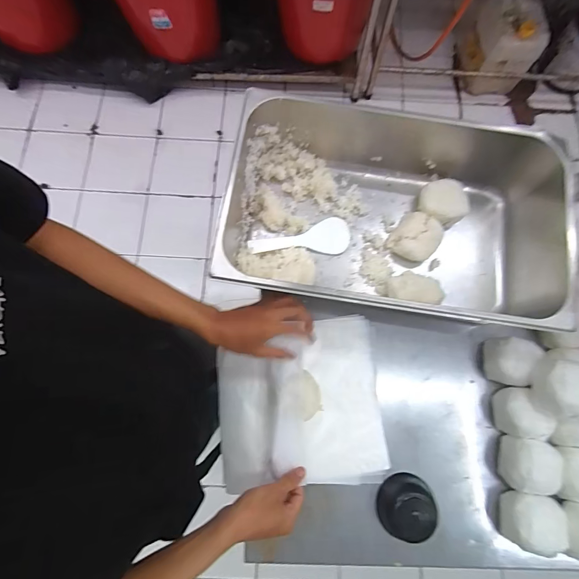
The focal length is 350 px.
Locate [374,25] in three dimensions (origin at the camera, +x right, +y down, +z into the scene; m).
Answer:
(0.372, -1.153, 1.507)

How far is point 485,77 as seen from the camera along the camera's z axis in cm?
161.0

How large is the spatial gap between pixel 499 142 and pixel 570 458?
20.58 inches

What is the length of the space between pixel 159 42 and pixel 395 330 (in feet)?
5.374

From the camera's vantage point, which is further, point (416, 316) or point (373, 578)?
point (373, 578)

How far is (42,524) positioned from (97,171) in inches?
64.36

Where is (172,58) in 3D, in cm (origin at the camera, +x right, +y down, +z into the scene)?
(-52.9, -104.6, 158.3)

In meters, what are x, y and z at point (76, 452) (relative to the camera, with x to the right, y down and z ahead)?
(-0.258, 0.198, 0.425)

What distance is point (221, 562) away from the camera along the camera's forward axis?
49.04 inches

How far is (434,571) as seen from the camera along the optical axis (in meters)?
1.289

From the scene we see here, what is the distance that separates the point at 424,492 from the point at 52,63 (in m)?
2.231

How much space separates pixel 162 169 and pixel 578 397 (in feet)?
5.645

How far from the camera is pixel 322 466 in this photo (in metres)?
0.547

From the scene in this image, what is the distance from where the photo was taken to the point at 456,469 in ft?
1.830

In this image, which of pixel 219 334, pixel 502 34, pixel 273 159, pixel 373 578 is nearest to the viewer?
pixel 219 334

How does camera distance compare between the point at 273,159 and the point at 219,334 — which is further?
the point at 273,159

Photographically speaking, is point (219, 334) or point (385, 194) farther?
point (385, 194)

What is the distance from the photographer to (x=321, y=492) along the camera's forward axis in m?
0.540

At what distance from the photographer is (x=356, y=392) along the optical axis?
591 millimetres

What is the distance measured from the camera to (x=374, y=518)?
537mm

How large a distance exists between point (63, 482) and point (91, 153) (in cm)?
169.2

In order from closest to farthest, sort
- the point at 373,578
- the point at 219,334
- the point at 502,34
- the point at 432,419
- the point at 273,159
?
the point at 219,334, the point at 432,419, the point at 273,159, the point at 373,578, the point at 502,34

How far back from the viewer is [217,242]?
19.62 inches
